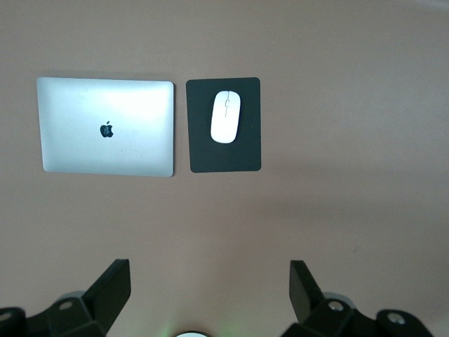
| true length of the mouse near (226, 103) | 0.112 meters |
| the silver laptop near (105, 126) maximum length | 0.302 meters |
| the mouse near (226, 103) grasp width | 0.060 meters |
